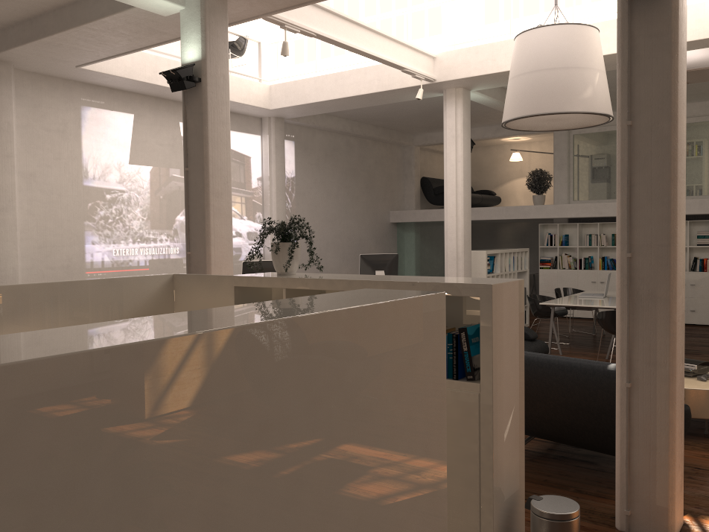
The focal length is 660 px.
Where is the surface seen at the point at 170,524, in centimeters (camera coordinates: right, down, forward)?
(-59, 83, 212)

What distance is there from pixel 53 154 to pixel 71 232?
1.36m

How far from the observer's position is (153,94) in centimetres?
1268

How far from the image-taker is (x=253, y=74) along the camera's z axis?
596 inches

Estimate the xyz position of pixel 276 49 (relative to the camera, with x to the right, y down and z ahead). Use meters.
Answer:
(-1.82, -5.07, 15.50)

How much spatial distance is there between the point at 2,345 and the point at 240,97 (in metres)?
12.2

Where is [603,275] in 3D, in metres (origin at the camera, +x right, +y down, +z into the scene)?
(6.35, 0.24, 16.76)

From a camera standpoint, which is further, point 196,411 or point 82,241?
point 82,241

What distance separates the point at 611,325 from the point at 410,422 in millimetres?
8232

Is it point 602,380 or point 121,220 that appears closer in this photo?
point 602,380

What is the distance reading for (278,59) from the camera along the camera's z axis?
1415 centimetres

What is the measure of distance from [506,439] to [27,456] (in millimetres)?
3290

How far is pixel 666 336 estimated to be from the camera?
184 inches

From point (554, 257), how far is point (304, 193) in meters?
6.95

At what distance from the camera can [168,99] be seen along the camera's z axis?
43.2ft

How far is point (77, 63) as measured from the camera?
1042cm

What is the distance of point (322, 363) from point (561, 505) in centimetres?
242

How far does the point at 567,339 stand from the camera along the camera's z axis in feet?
45.5

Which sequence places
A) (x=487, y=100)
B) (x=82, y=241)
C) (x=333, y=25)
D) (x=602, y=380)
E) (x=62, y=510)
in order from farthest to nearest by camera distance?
(x=487, y=100) → (x=82, y=241) → (x=333, y=25) → (x=602, y=380) → (x=62, y=510)

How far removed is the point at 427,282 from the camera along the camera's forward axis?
441 cm

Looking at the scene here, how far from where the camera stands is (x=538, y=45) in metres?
7.97

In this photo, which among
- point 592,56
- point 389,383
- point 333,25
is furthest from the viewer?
point 333,25
